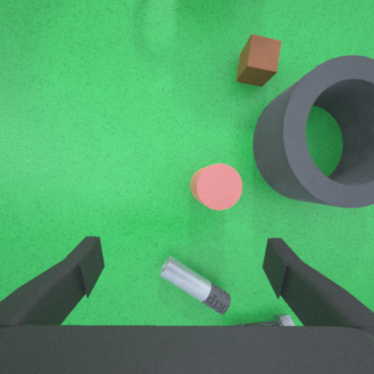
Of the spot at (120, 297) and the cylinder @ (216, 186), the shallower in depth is the cylinder @ (216, 186).
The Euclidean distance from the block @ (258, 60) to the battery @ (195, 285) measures 0.19 metres.
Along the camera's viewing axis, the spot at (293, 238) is 0.19 metres out.
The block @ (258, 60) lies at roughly 0.15 metres from the camera.
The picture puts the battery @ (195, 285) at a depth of 0.16 metres.
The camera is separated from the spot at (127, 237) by 0.17 metres.
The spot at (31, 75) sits 0.16 metres from the camera.
